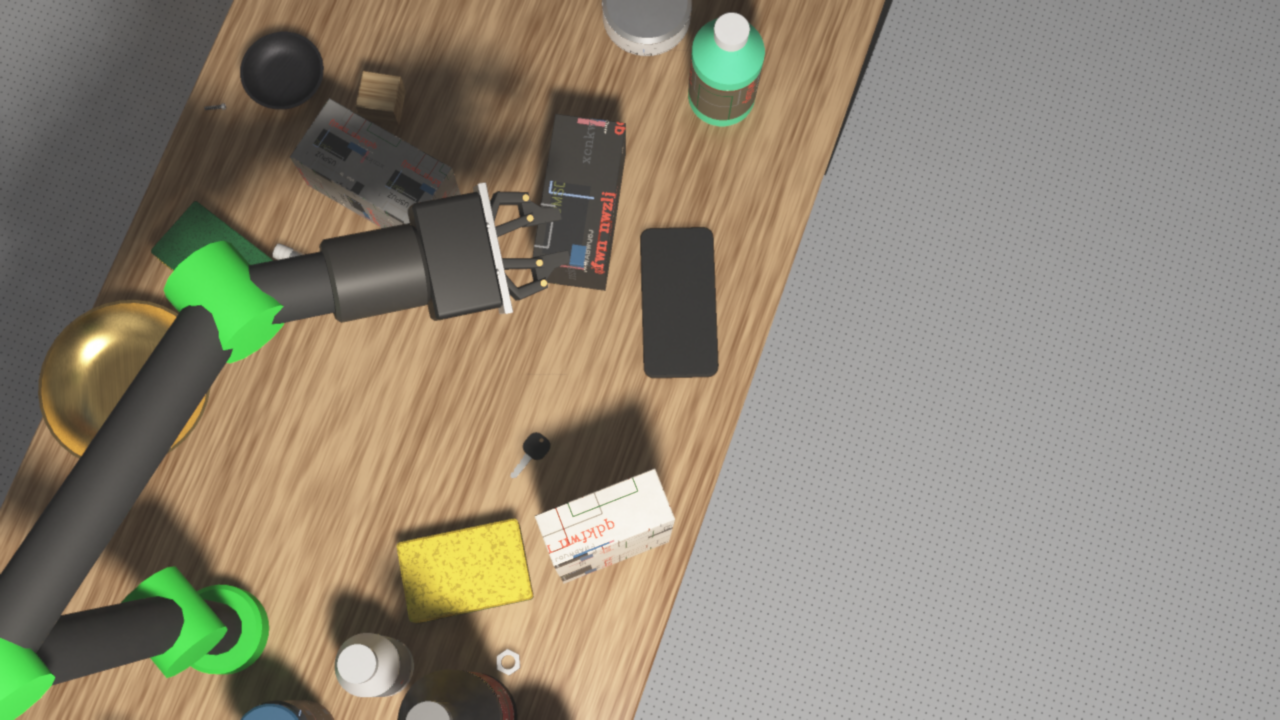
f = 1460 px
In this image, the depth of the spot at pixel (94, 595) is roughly 1.3 m.
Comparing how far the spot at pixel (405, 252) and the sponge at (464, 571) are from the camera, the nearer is the spot at pixel (405, 252).
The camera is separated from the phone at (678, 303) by 1.3 m.
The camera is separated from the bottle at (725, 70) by 1.3 m.
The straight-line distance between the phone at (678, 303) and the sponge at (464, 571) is 0.3 m.
